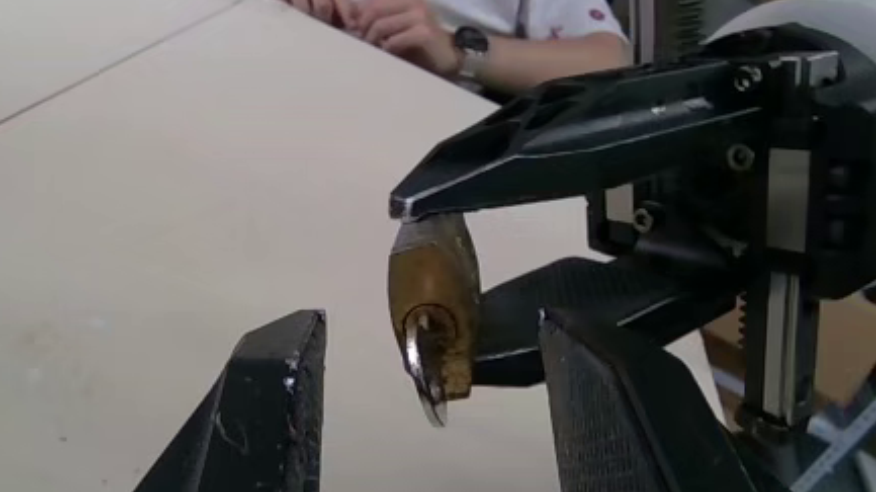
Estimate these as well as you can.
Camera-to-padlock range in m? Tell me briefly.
Looks like 0.11 m.
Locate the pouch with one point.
I can't find the pouch in this picture.
